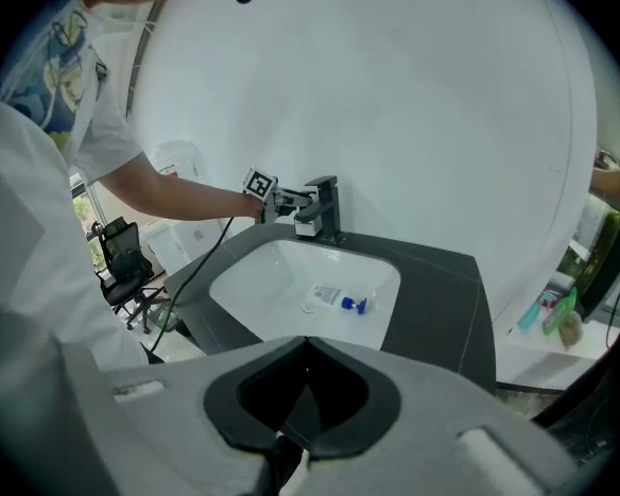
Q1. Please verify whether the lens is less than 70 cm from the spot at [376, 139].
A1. yes

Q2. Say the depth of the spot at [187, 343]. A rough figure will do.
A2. 97 cm

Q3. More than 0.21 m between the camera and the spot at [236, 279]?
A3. yes

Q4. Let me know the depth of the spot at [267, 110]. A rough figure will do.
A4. 44 cm

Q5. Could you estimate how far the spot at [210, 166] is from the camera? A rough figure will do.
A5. 76 cm

